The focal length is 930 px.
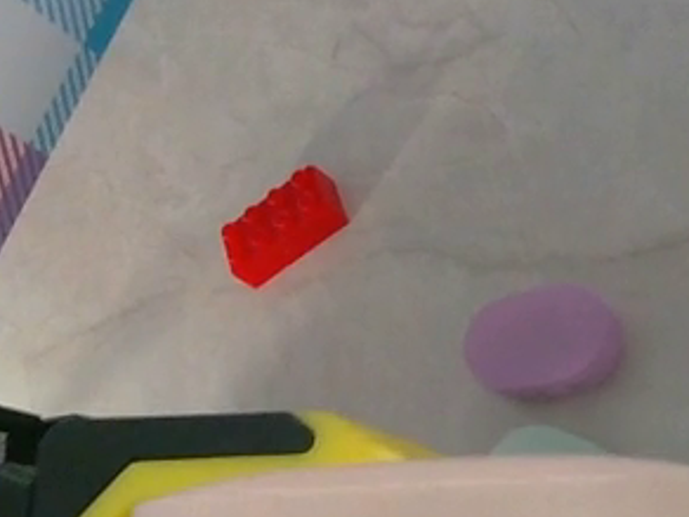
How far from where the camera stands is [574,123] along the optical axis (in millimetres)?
417

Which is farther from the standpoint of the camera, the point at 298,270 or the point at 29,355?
the point at 29,355

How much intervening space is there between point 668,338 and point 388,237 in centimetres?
15.1

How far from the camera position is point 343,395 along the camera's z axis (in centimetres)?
43.0

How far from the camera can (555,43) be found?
0.44 metres

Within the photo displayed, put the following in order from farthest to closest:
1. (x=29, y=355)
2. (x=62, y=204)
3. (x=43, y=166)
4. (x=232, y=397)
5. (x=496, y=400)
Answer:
(x=43, y=166) > (x=62, y=204) > (x=29, y=355) > (x=232, y=397) > (x=496, y=400)

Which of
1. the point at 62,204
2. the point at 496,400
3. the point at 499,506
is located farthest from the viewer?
the point at 62,204

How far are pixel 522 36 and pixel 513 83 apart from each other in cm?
2.6

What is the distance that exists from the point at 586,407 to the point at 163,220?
0.30 metres

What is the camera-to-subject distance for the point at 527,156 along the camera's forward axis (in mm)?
424

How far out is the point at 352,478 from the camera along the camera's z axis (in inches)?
3.04

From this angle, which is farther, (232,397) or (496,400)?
(232,397)

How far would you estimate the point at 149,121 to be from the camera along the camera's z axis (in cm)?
61.1

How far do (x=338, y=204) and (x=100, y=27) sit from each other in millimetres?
358

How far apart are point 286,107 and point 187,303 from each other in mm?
124

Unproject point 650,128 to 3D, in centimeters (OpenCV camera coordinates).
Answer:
(12.8, -5.4, 39.3)

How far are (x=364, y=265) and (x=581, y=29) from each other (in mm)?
148

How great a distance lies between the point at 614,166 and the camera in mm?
396

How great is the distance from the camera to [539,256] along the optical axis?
399 millimetres

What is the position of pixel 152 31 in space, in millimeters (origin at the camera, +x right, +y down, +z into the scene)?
(-132, -154, 652)

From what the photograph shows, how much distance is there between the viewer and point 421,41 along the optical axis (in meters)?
0.49

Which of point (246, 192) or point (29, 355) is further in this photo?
point (29, 355)

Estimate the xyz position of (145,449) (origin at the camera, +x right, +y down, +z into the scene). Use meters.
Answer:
(-0.026, 0.025, 0.121)
